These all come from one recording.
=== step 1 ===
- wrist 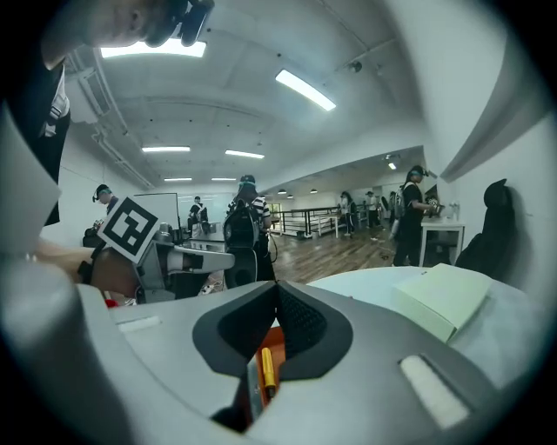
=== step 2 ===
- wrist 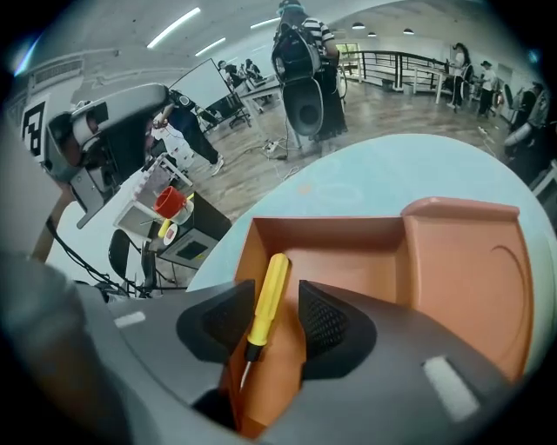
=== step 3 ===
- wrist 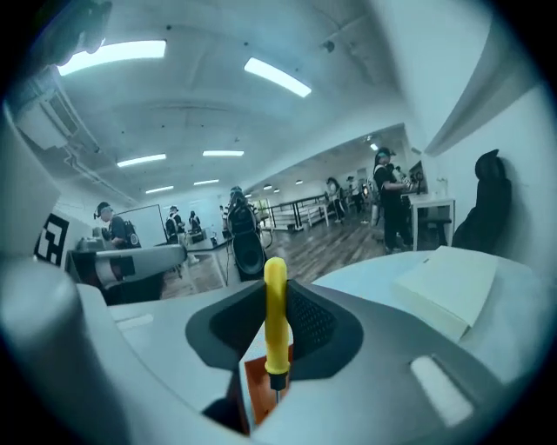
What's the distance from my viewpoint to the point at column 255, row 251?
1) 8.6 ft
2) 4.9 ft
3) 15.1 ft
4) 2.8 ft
2
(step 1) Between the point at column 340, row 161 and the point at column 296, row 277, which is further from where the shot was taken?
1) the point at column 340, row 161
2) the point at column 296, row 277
1
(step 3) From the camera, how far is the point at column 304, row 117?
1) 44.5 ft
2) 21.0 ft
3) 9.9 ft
3
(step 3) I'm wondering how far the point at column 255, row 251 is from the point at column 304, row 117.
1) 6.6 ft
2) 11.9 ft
2
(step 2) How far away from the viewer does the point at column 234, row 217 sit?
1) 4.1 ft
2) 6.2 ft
1
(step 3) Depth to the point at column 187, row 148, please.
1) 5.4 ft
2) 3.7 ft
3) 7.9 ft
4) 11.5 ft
4
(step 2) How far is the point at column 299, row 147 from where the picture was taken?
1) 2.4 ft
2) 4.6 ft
2
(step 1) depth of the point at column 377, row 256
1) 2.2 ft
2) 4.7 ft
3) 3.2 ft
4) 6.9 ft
4
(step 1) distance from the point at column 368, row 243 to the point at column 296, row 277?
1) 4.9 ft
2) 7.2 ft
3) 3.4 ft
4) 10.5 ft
2
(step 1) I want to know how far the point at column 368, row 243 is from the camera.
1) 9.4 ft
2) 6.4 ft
1
